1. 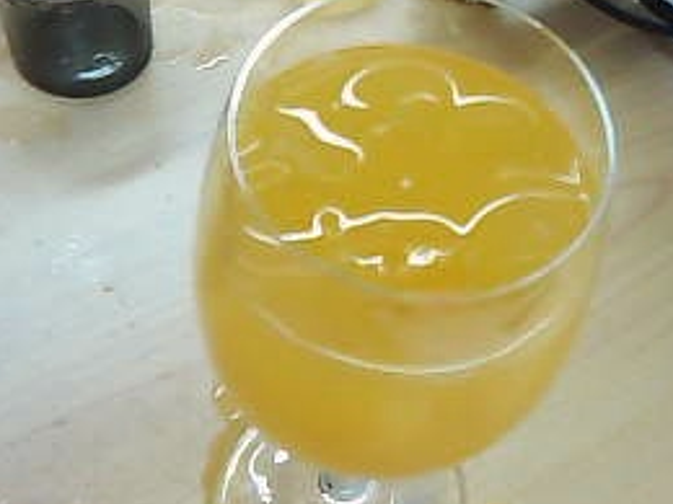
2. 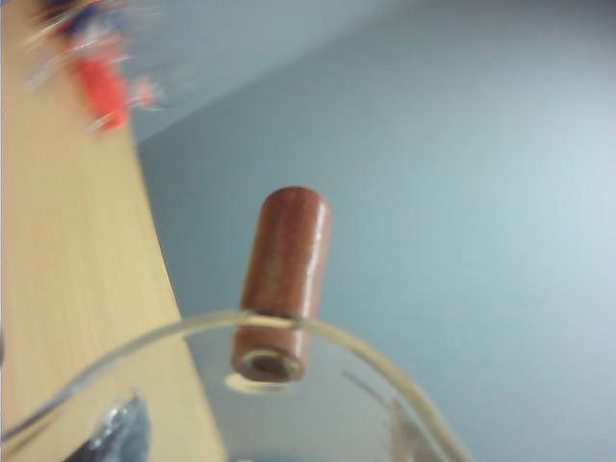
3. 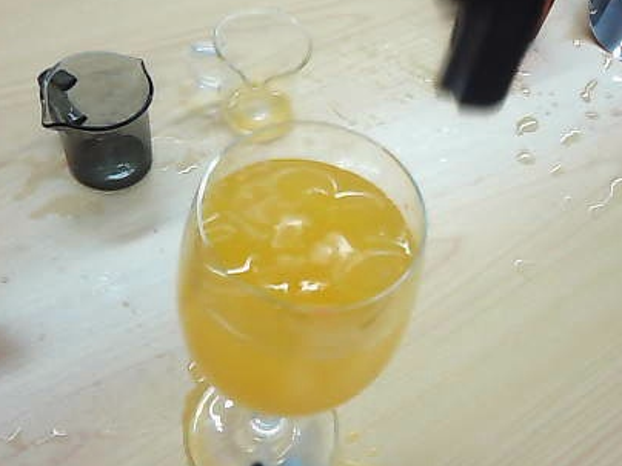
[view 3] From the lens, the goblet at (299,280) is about 20.2 centimetres away.
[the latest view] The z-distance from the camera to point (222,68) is 49.3 centimetres.
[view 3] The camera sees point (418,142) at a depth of 47.8 centimetres.
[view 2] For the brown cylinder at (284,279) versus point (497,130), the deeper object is point (497,130).
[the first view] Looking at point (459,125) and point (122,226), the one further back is point (122,226).
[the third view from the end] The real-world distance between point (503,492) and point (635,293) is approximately 8.7 centimetres.
